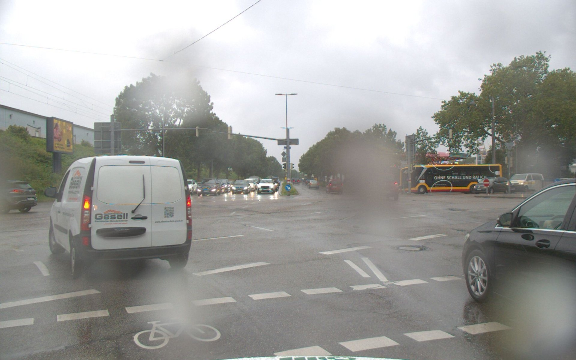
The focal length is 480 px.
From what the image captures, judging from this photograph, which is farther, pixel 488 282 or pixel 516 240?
pixel 488 282

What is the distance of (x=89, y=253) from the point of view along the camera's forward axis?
653 cm

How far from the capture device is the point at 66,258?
6554mm

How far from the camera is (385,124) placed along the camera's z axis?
76.7m

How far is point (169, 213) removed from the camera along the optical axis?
7096 mm

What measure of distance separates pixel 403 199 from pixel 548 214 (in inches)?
853

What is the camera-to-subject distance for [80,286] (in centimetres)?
648

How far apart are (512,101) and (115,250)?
6543cm

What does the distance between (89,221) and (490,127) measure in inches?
2961

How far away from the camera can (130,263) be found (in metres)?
6.74

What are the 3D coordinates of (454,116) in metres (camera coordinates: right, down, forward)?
(21.46, -7.67, 64.26)

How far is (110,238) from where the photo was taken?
21.8 ft

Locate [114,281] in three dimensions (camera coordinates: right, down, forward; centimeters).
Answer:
(-244, 137, 665)

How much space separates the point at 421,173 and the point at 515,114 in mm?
25063

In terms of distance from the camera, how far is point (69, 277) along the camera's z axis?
21.0 feet

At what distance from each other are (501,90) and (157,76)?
43.5 meters

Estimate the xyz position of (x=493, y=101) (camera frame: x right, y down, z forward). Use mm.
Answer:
(30572, -10953, 73693)

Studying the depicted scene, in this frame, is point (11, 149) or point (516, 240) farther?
point (11, 149)

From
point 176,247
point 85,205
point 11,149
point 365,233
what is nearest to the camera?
point 85,205

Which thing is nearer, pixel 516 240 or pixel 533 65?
pixel 516 240

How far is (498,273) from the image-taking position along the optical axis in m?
5.71

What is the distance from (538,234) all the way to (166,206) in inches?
190

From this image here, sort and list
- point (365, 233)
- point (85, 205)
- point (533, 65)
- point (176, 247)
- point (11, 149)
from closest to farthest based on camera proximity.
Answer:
point (85, 205), point (176, 247), point (365, 233), point (11, 149), point (533, 65)
